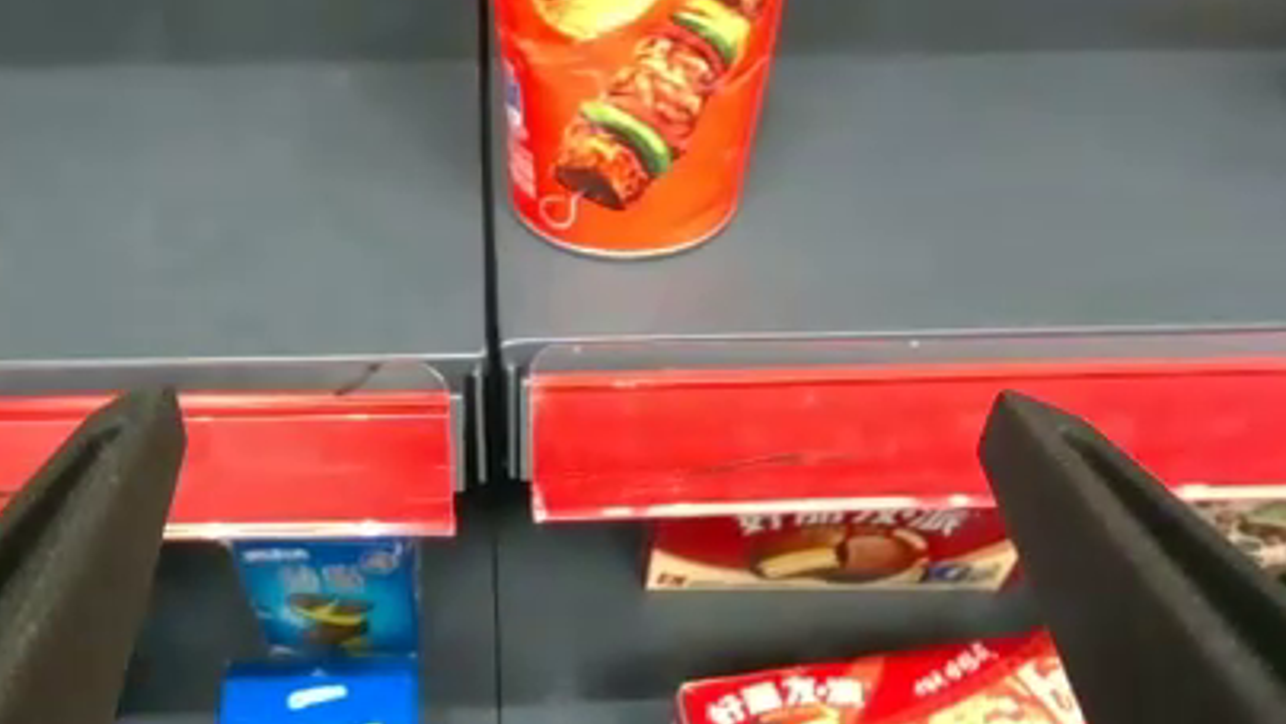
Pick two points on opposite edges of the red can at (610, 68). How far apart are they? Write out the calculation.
Real size ≈ 6.6 cm
Edge pixels: (502, 68), (767, 68)
Size in the image = 767 - 502 = 265 px
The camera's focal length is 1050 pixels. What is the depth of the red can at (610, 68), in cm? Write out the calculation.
Depth = focal length × real size / size in the image = 1050 × 6.6 / 265 = 26.2 cm
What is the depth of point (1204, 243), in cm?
29.6
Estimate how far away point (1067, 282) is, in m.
0.288
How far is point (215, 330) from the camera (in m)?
0.291
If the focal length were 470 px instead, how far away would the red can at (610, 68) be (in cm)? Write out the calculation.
Depth = focal length × real size / size in the image = 470 × 6.6 / 265 = 11.7 cm
